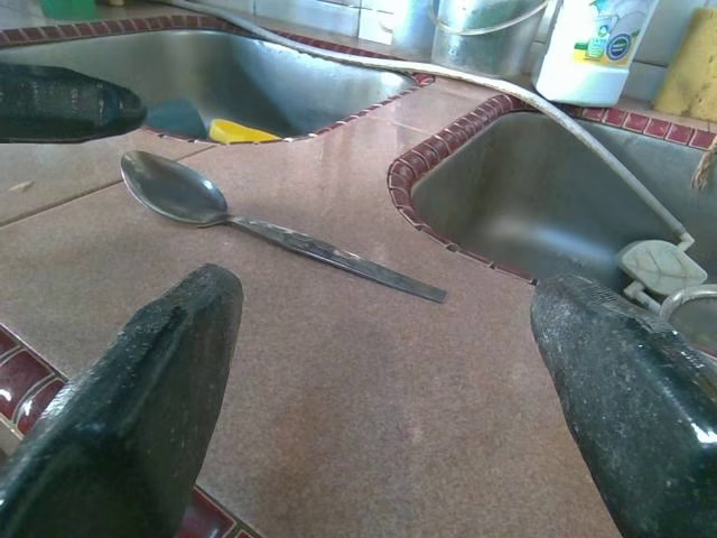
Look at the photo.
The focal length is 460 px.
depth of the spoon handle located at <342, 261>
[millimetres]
200 mm.

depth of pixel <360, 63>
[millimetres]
539 mm.

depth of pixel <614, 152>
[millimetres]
441 mm.

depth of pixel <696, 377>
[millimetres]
62 mm.

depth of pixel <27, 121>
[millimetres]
137 mm.

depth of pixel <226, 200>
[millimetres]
237 mm.

